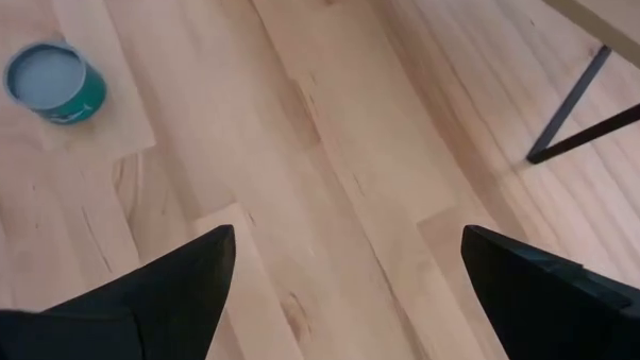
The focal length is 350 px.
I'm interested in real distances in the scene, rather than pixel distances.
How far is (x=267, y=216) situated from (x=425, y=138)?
0.557 feet

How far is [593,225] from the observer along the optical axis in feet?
1.079

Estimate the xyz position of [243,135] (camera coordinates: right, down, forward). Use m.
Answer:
(-0.071, -0.042, 0.320)

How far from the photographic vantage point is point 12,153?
298 mm

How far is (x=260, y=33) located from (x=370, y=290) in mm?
272

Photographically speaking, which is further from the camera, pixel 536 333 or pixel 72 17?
pixel 72 17

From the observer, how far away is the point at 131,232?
28.9 centimetres

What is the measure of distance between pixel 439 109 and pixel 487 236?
276 millimetres

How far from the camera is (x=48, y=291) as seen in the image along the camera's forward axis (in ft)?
0.893

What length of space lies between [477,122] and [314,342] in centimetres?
26.0

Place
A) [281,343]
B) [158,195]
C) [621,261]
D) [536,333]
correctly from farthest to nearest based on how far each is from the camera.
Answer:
[621,261]
[158,195]
[281,343]
[536,333]

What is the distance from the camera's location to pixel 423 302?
296 mm

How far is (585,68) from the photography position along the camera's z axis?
14.72 inches

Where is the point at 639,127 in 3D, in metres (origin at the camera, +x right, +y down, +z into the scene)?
(0.340, -0.056, 0.361)

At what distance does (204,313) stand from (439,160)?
291 mm

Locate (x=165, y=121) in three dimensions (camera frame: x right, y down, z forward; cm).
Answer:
(-14.4, -5.4, 31.7)

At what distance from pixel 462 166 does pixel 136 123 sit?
0.311 m

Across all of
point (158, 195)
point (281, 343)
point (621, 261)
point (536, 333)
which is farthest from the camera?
point (621, 261)

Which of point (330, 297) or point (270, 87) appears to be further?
point (270, 87)

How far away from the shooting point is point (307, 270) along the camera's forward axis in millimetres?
294

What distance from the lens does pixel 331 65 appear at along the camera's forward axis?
0.347 m

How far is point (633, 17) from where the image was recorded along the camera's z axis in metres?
0.210
